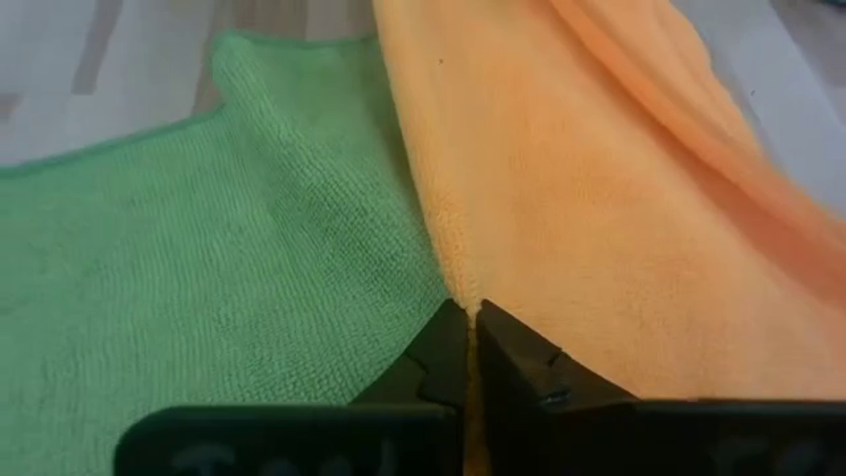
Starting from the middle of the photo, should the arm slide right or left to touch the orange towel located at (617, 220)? right
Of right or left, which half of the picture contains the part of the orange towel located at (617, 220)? right
